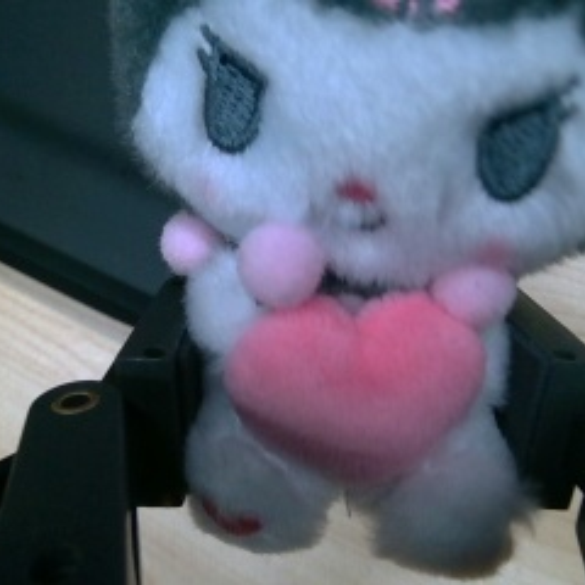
Would a person facing the camera need to reach to their left to get the plush toy?
1) no
2) yes
2) yes
Sweeping upward from the bottom border of the picture, would the plush toy be reached before the pink heart?
1) no
2) yes
1) no
